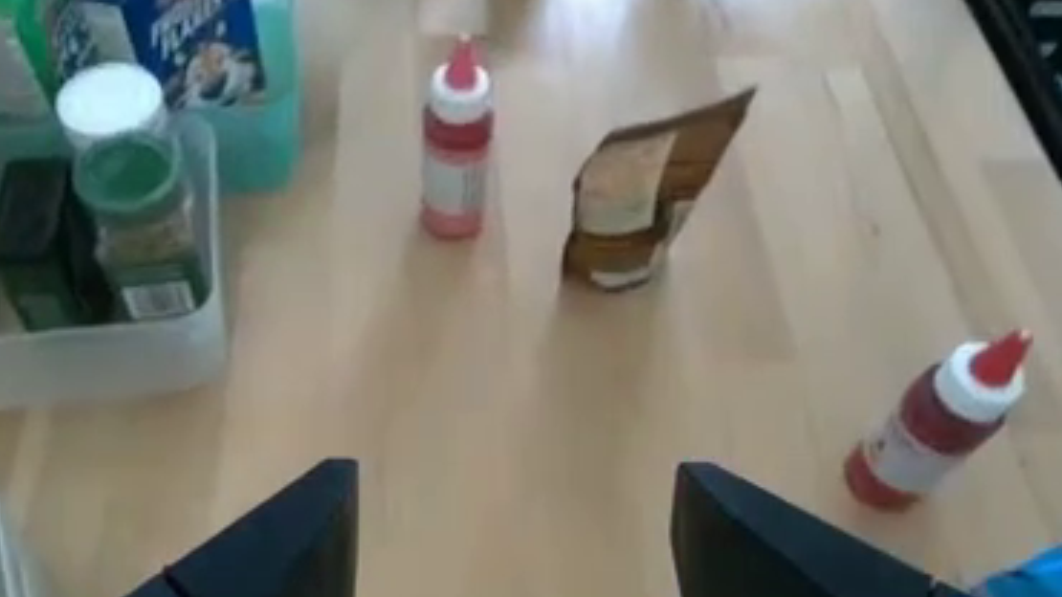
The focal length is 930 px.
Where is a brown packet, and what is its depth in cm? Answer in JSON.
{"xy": [644, 173], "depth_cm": 42.3}
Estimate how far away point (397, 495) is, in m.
0.421
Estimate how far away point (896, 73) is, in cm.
58.7
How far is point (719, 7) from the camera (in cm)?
61.9
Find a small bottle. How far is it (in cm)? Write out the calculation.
Location: (957, 403)
Edges: (911, 386), (974, 448)
Span in the image = √((974 - 911)² + (448 - 386)²) = 88 px
Physical span ≈ 3.3 cm
Distance from the camera = focal length · physical span / span in the image = 930 · 3.3 / 88 = 34.9 cm
